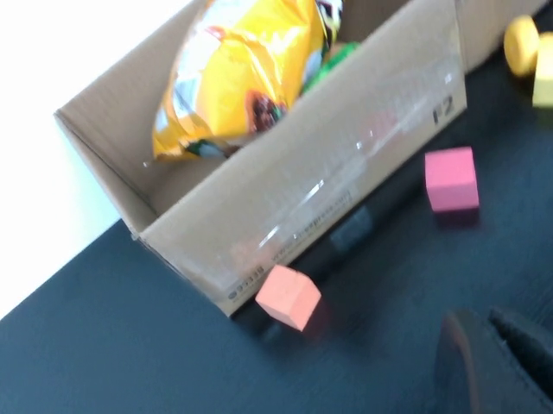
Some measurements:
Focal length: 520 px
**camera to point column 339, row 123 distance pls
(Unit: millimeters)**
It's roughly 418 mm from the lens.

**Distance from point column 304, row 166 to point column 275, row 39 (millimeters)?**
Somewhere around 106 mm.

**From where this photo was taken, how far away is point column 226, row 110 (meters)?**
It's 0.331 m away.

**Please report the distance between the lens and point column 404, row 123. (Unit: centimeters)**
It's 47.1 cm away.

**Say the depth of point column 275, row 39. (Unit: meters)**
0.358 m or so.

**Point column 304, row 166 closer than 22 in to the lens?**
Yes

